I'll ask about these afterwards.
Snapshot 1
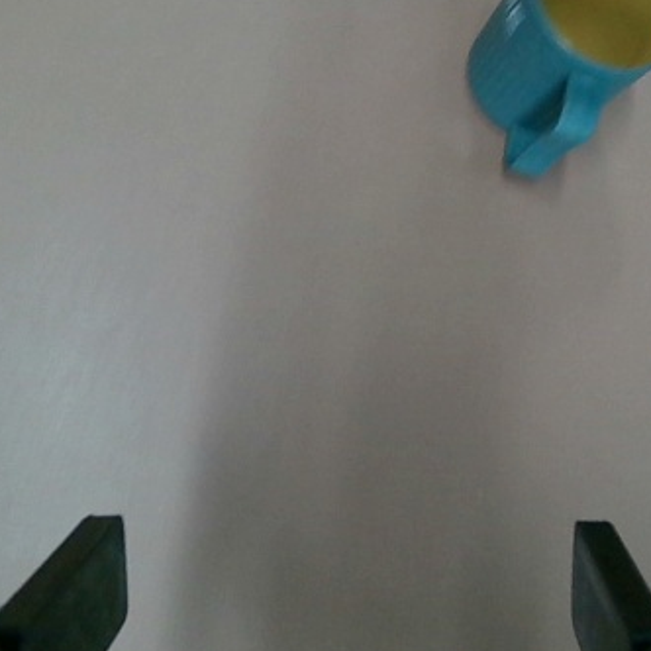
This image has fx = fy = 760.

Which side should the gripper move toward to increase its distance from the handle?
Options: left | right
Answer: left
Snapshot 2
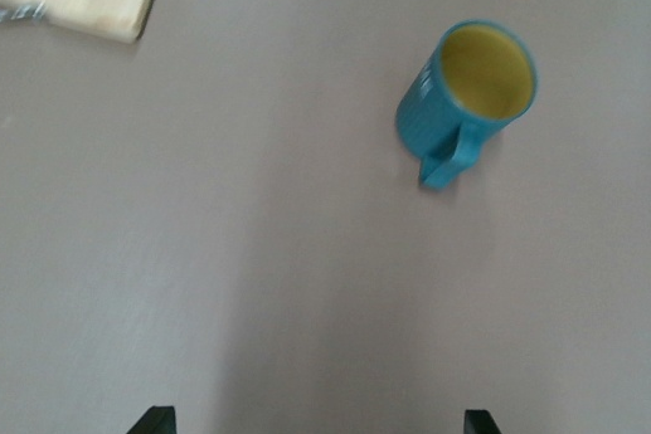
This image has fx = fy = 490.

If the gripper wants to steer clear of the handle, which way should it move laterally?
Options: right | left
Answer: left
